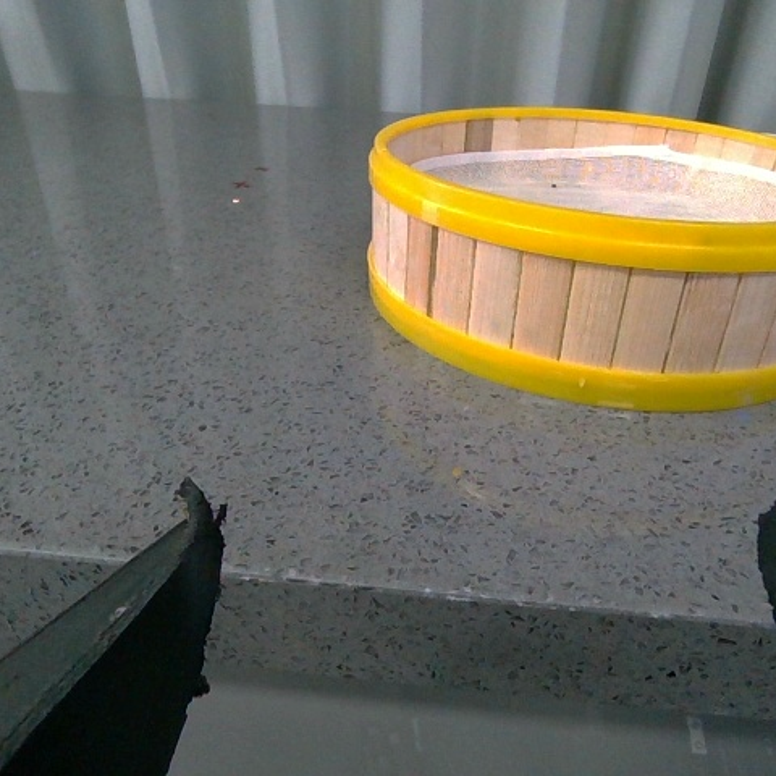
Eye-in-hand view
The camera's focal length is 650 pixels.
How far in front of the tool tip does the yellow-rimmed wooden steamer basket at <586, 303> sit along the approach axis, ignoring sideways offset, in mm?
123 millimetres
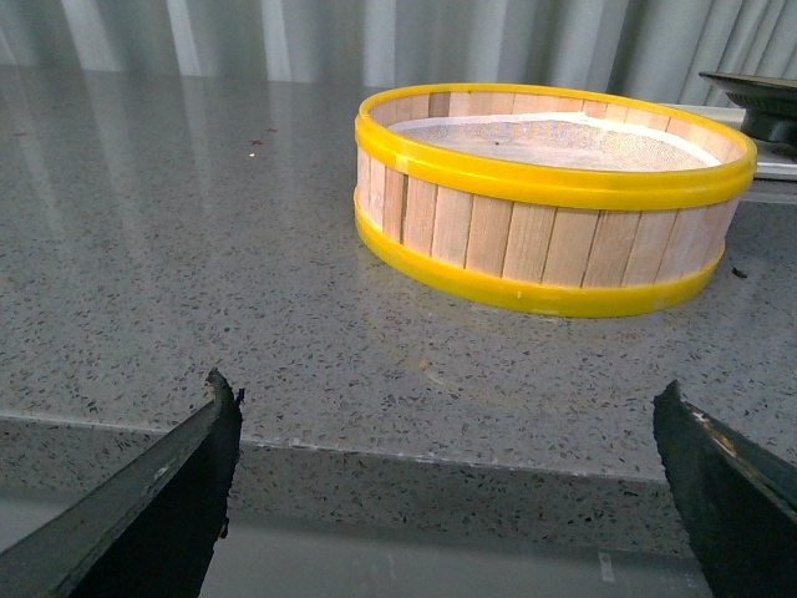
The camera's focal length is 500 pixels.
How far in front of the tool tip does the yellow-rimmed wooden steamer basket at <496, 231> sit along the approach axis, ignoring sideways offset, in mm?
127 millimetres
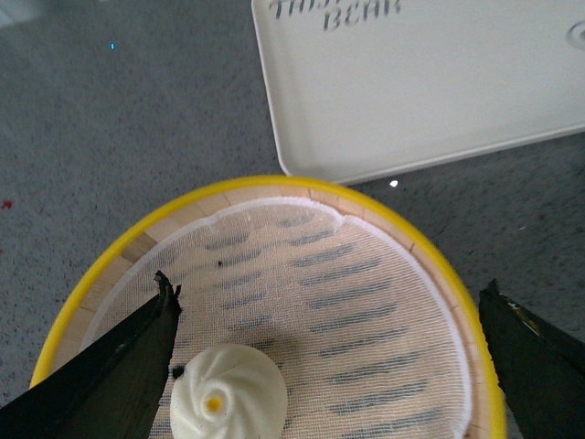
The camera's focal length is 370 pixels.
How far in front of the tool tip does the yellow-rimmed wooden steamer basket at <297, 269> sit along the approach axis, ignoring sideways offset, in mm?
102 millimetres
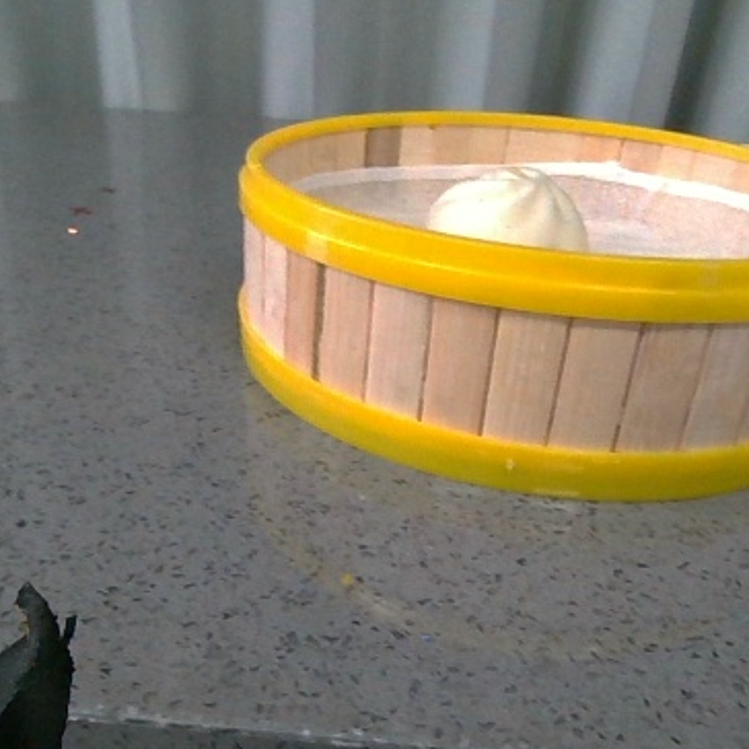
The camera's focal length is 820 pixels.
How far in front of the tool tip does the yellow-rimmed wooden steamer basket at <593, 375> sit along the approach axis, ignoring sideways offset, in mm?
118 millimetres
